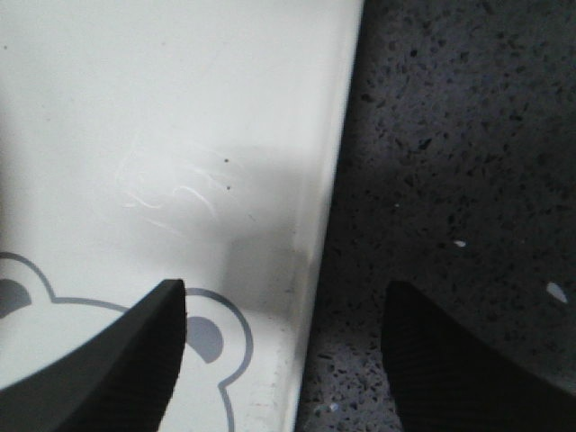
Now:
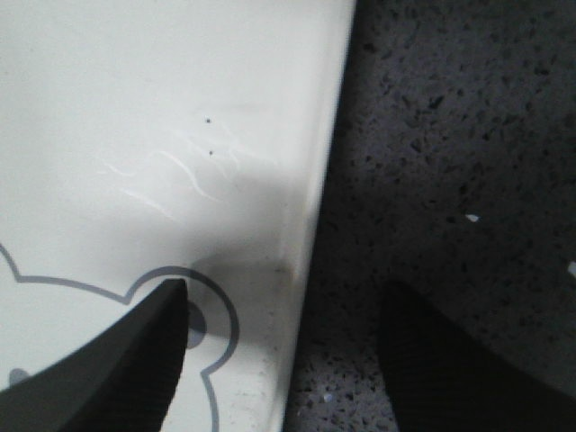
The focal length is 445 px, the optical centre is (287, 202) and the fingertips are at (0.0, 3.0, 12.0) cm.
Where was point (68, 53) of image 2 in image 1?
[105, 103]
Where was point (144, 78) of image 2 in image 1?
[171, 125]
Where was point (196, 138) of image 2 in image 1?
[216, 175]
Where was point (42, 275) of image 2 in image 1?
[76, 297]
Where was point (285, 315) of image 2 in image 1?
[295, 332]
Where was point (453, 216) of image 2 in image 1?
[442, 242]
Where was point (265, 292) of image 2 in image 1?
[277, 311]
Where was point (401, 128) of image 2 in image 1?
[395, 166]
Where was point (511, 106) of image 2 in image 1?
[491, 147]
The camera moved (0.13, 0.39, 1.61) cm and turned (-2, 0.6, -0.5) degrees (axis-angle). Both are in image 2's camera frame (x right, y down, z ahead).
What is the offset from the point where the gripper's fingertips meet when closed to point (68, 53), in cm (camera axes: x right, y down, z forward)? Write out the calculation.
Match in image 1: (105, 103)
Lens distortion: small
With the camera's turn undone = (105, 103) rotated by (2, -0.6, 0.5) degrees = (99, 84)
Shift in x = 99 - 68 = 31 px
Pixels from centre = 99 - 287 = -188 px
Depth = (focal length × move right - pixels from centre × move ahead) / shift = (445 × 0.13 - (-188) × 1.61) / 31 = (57.85 - (-302.68)) / 31 = 360.53 / 31 = 11.6 cm
Right of the camera = (x - centre x) × depth / focal length = (68 - 287) × 11.6 / 445 = -5.7 cm
Down from the camera = (y - centre y) × depth / focal length = (53 - 202) × 11.6 / 445 = -3.9 cm
From the fingertips = (right, down, depth) - fingertips = (-5.7, -3.9, 11.6) - (0.0, 3.0, 12.0) = (-5.7, -6.9, -0.4) cm
Between the fingers? no
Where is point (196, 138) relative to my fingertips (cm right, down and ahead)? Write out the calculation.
Match in image 1: (216, 175)
Lens distortion: small
With the camera's turn undone = (216, 175) rotated by (2, -0.6, 0.5) degrees = (211, 159)
Shift in y = 159 - 138 = 21 px
Pixels from centre = 159 - 202 = -43 px
Depth = (focal length × move down - pixels from centre × move ahead) / shift = (445 × 0.39 - (-43) × 1.61) / 21 = (173.55 - (-69.23)) / 21 = 242.78 / 21 = 11.6 cm
Right of the camera = (x - centre x) × depth / focal length = (196 - 287) × 11.6 / 445 = -2.4 cm
Down from the camera = (y - centre y) × depth / focal length = (138 - 202) × 11.6 / 445 = -1.7 cm
From the fingertips = (right, down, depth) - fingertips = (-2.4, -1.7, 11.6) - (0.0, 3.0, 12.0) = (-2.4, -4.7, -0.4) cm
Between the fingers? no
